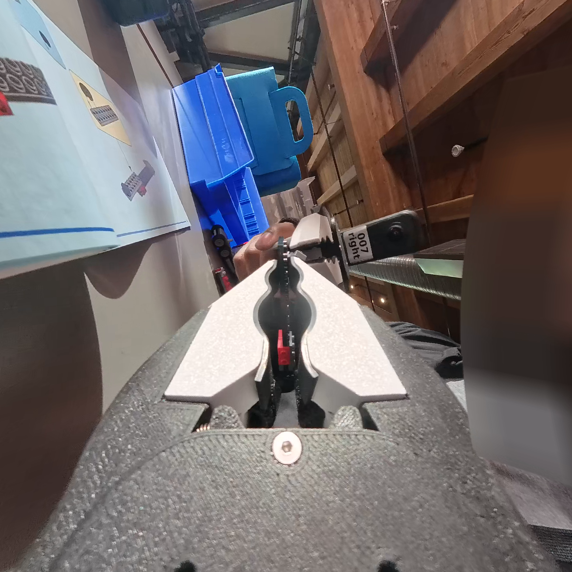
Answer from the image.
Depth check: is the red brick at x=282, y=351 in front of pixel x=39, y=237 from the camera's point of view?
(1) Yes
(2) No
(2)

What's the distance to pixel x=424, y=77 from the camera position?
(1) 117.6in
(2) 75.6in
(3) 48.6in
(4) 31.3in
(1)

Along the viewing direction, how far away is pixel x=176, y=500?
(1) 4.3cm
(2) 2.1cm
(1)

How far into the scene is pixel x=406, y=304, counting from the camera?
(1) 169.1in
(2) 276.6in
(1)

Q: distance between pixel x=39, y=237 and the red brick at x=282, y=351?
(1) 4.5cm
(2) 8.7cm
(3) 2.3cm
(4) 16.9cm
(2)

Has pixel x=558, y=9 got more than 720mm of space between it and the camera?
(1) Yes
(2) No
(1)

